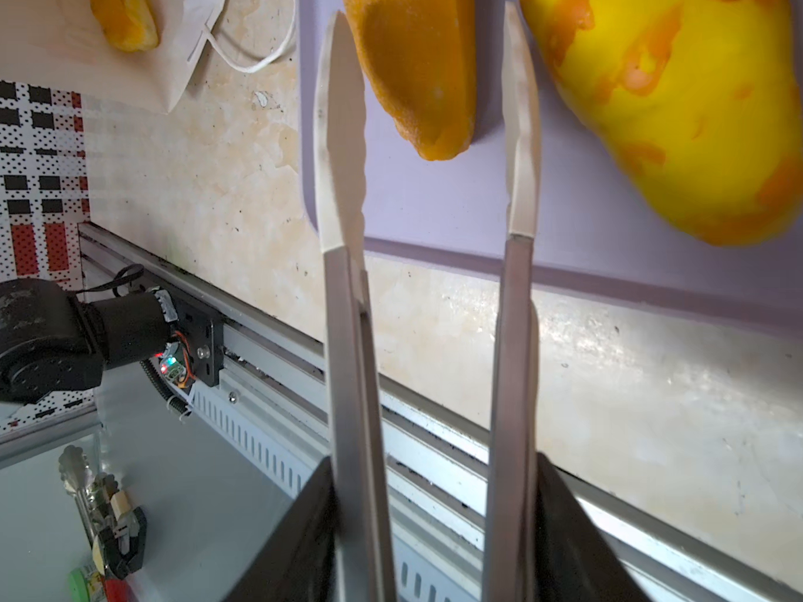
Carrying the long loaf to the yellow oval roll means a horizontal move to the right in the frame.
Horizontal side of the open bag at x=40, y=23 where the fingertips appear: right
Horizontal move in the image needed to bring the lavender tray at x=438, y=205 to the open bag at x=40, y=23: left.
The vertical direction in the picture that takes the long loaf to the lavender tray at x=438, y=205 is down.
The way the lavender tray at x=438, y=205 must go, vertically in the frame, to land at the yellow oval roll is up.
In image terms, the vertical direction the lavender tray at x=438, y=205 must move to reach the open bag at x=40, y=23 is up.
